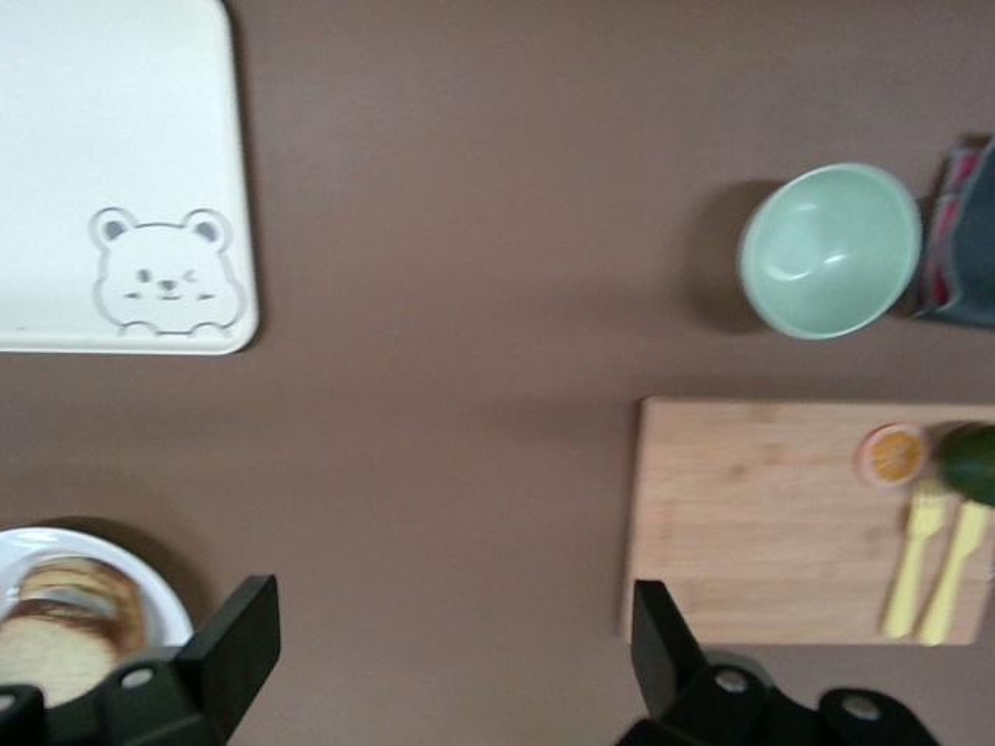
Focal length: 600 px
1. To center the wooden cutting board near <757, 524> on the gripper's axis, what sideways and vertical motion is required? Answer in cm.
It's 23.9 cm right and 11.2 cm down in the gripper's frame.
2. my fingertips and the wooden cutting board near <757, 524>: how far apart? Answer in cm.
43.7 cm in a straight line.
